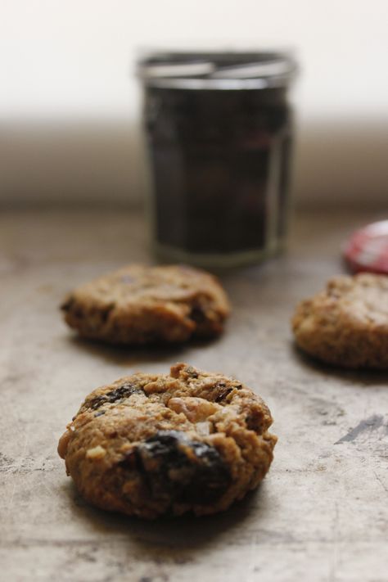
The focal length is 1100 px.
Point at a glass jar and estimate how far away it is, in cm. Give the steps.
Location: (218, 154)
Endpoints: (215, 52), (220, 265)
Size in pixels = √((220 - 215)² + (265 - 52)²) = 213 px
Real size ≈ 9.8 cm
Depth = focal length · real size / size in pixels = 1100 · 9.8 / 213 = 50.6 cm
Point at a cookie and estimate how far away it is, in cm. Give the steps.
Location: (169, 444)
Endpoints: (60, 453), (272, 435)
Size in pixels = √((272 - 60)² + (453 - 435)²) = 213 px
Real size ≈ 6.7 cm
Depth = focal length · real size / size in pixels = 1100 · 6.7 / 213 = 34.6 cm
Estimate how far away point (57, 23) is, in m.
0.590
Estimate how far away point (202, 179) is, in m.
0.505
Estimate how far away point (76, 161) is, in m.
0.627
